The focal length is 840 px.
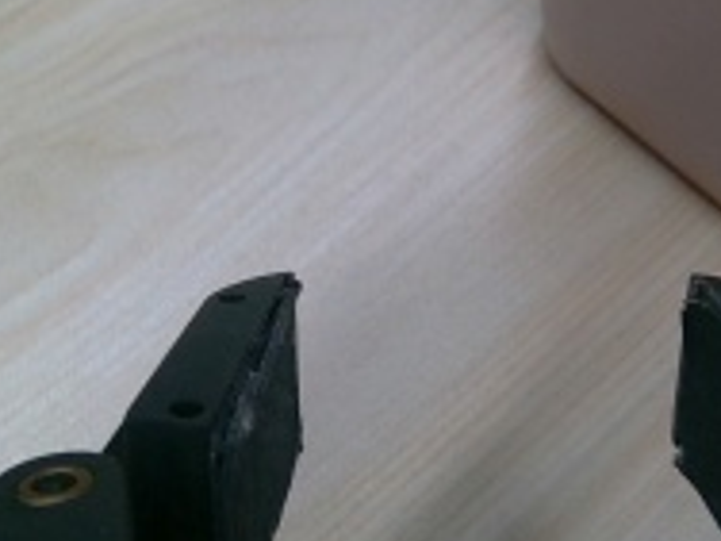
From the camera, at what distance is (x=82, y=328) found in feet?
0.514

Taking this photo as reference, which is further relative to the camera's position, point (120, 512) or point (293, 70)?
point (293, 70)

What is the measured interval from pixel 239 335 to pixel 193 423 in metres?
0.016

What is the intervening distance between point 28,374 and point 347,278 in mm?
60

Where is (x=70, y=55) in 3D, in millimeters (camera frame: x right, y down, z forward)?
(-62, -46, 185)

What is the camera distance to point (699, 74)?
0.146 m

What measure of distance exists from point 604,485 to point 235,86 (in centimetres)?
11.0

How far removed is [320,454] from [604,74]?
93 millimetres

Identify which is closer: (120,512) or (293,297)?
(120,512)

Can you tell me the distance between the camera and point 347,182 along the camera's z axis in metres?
0.170

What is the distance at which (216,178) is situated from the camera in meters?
0.170

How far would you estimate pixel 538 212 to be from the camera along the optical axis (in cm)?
16.5

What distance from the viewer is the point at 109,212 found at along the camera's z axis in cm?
16.7

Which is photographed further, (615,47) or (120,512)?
(615,47)

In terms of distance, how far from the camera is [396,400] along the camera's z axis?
0.149 metres

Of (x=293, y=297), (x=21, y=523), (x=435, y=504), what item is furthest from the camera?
(x=435, y=504)

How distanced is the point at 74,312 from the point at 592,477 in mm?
99

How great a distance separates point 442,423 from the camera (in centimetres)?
14.7

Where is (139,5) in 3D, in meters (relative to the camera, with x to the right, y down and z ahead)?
(-0.048, -0.059, 0.191)

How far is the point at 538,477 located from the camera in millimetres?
142

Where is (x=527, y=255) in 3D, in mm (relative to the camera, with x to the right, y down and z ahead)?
(33, -3, 161)

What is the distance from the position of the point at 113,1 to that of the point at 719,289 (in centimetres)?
15.0

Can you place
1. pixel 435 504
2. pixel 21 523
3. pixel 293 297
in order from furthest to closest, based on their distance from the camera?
pixel 435 504, pixel 293 297, pixel 21 523
